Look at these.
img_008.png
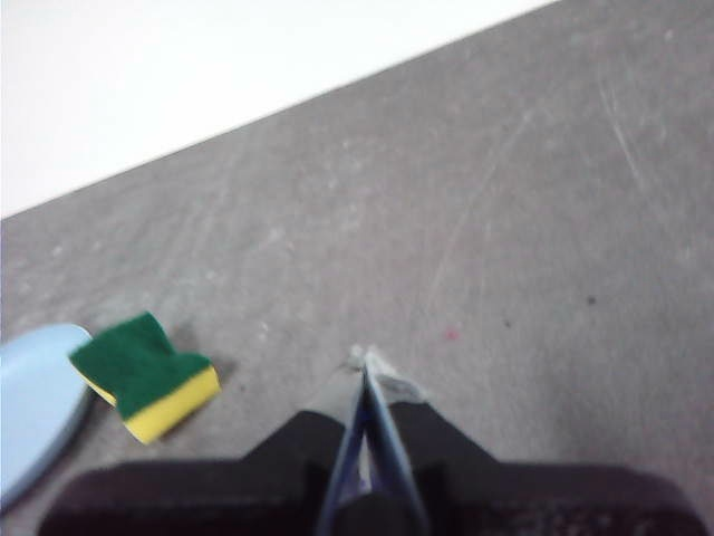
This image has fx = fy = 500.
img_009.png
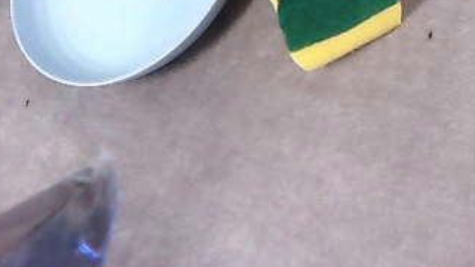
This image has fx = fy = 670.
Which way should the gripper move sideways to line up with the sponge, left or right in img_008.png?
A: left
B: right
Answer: A
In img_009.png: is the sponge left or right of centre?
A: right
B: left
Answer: A
